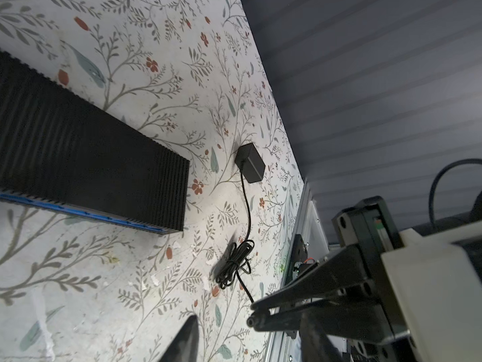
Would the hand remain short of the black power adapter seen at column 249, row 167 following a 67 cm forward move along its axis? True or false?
False.

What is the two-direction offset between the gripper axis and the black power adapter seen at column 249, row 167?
Right by 0.5 cm and down by 2.9 cm.

